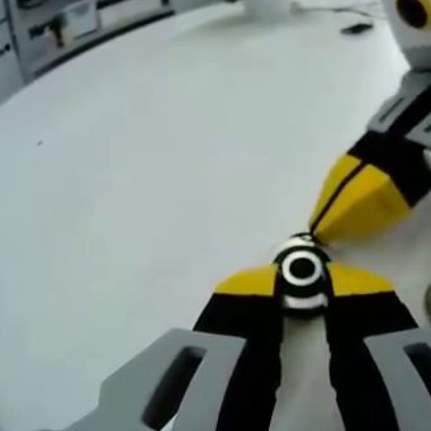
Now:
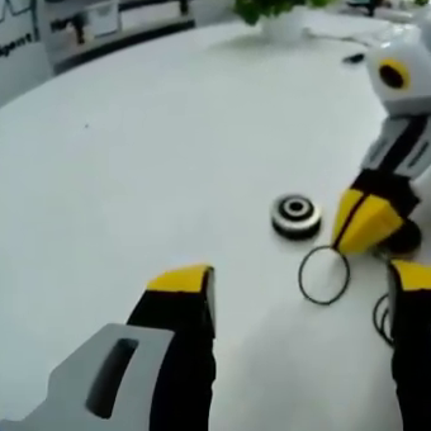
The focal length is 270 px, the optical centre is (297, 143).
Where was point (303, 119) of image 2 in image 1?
[301, 106]
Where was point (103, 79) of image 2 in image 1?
[70, 81]
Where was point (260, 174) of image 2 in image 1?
[245, 197]
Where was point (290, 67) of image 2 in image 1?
[280, 43]
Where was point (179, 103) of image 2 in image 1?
[143, 99]
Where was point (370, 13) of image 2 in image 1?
out of view
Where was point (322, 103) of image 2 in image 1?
[324, 82]
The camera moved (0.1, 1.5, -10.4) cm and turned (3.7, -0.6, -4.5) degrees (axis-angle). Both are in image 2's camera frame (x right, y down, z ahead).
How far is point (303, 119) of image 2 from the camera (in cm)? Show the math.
In image 1: (301, 106)
Lens distortion: small
With the camera's turn undone = (301, 106) rotated by (-3.7, 0.6, 4.5) degrees = (306, 124)
Disparity in y = 124 - 119 = 5 px, too small to triangulate
Depth by eye ≈ 39.7 cm
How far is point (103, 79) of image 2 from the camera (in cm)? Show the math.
In image 1: (70, 81)
Lens distortion: too large to triangulate
Depth by eye ≈ 58.2 cm
